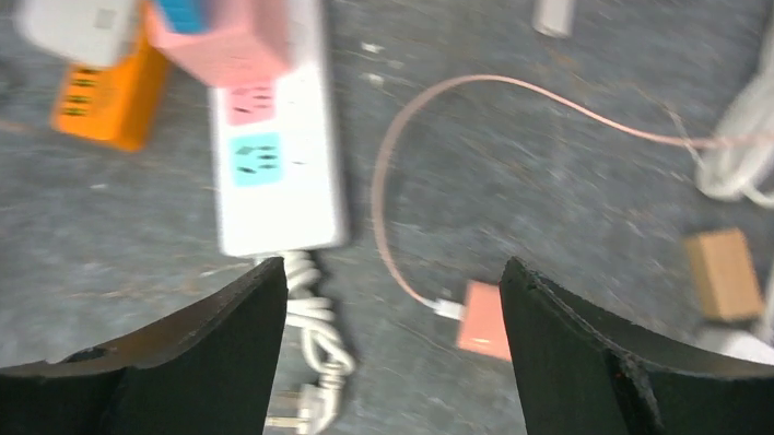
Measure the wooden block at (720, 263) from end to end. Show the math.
Actual size ≈ 5.2 cm
Edge pixels: (712, 231), (736, 319)
Size in pixels = √((736 − 712)² + (319 − 231)²) = 91 px
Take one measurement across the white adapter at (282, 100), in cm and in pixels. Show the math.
Actual size ≈ 8.0 cm
Edge pixels: (211, 108), (328, 96)
Size in pixels = √((328 − 211)² + (108 − 96)²) = 118 px
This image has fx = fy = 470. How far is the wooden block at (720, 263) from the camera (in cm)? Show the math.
Depth = focal length × actual size ÷ size in pixels = 470 × 5.2 ÷ 91 = 26.9 cm
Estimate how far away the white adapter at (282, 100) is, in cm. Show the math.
Depth = focal length × actual size ÷ size in pixels = 470 × 8.0 ÷ 118 = 31.9 cm
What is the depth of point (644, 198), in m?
0.311
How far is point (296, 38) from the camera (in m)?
0.319
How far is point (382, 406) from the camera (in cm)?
30.9
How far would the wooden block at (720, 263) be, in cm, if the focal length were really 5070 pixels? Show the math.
Depth = focal length × actual size ÷ size in pixels = 5070 × 5.2 ÷ 91 = 289.7 cm
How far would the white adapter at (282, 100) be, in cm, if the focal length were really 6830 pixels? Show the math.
Depth = focal length × actual size ÷ size in pixels = 6830 × 8.0 ÷ 118 = 463.1 cm
